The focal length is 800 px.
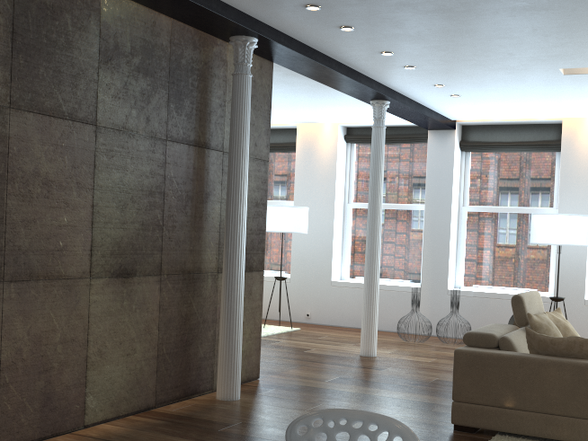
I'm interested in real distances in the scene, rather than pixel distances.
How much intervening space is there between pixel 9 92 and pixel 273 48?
263 centimetres

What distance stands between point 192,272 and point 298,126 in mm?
6202

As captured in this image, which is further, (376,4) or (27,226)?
(376,4)

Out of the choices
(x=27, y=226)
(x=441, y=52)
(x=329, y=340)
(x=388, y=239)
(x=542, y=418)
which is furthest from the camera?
(x=388, y=239)

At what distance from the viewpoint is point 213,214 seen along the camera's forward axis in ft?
21.5

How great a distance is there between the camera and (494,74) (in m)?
7.75

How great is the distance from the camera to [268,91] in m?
7.28

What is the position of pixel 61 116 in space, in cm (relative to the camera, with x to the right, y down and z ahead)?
(-144, -65, 504)

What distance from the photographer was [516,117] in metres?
10.3

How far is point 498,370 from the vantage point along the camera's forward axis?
545 cm

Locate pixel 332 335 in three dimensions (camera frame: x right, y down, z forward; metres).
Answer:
(0.52, 1.55, 10.70)

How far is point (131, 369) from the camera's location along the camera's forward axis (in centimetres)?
569

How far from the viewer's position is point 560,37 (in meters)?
6.26

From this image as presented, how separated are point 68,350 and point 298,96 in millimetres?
5259

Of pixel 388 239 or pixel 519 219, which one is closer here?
pixel 519 219

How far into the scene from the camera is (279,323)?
11.8 metres

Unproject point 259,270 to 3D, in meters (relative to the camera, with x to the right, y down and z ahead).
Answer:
(-0.31, 0.46, 7.25)

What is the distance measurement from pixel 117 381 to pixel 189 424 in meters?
0.58

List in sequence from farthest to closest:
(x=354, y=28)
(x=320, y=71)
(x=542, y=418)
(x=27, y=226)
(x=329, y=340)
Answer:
(x=329, y=340) → (x=320, y=71) → (x=354, y=28) → (x=542, y=418) → (x=27, y=226)

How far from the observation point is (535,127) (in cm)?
1080

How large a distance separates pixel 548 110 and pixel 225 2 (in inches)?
209

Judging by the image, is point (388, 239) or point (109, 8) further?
point (388, 239)

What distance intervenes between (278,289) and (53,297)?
736 centimetres
